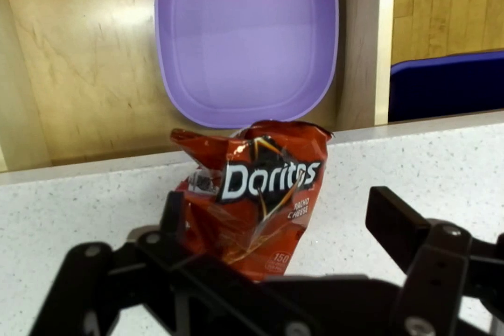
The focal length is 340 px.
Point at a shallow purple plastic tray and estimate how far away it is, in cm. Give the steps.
Location: (248, 49)
Endpoints: (160, 63), (335, 63)
Span in pixels = 335 - 160 = 175 px
Actual span ≈ 18.2 cm
Distance = focal length * actual span / span in pixels = 340 * 18.2 / 175 = 35.4 cm
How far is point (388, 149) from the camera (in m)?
0.268
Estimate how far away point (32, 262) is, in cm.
26.9
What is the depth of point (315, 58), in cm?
36.9
